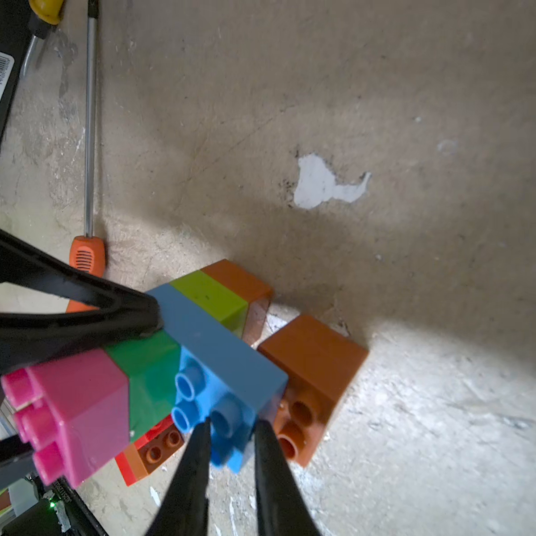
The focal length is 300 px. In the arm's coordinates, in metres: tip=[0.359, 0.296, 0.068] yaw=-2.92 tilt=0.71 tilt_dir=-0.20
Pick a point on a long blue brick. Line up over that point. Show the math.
Long blue brick: pixel (220, 348)
Spot straight below the gripper: (231, 438)
Offset right in the image ≈ -0.011 m
Offset up in the image ≈ 0.022 m
Image right, in the arm's axes = (cos(yaw), sin(yaw)) = (cos(-2.92), sin(-2.92)) = (-0.976, -0.220)
Image up, in the arm's axes = (-sin(yaw), cos(yaw)) = (0.220, -0.976)
Move = offset right × image right + offset up × image up = -0.011 × (-0.976, -0.220) + 0.022 × (0.220, -0.976) = (0.016, -0.019) m
New position = tip + move = (0.359, 0.296) + (0.016, -0.019) = (0.375, 0.277) m
Length of the move = √(0.016² + (-0.019)²) = 0.025 m
Lined up already (within 0.02 m)? 0.025 ≥ 0.02, so no
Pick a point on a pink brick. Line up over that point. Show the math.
Pink brick: pixel (81, 407)
Spot straight below the gripper: (231, 438)
Offset right in the image ≈ -0.025 m
Offset up in the image ≈ 0.018 m
Image right, in the arm's axes = (cos(yaw), sin(yaw)) = (cos(-2.92), sin(-2.92)) = (-0.976, -0.220)
Image up, in the arm's axes = (-sin(yaw), cos(yaw)) = (0.220, -0.976)
Move = offset right × image right + offset up × image up = -0.025 × (-0.976, -0.220) + 0.018 × (0.220, -0.976) = (0.028, -0.012) m
New position = tip + move = (0.359, 0.296) + (0.028, -0.012) = (0.387, 0.284) m
Length of the move = √(0.028² + (-0.012)²) = 0.030 m
Lined up already (within 0.02 m)? 0.030 ≥ 0.02, so no
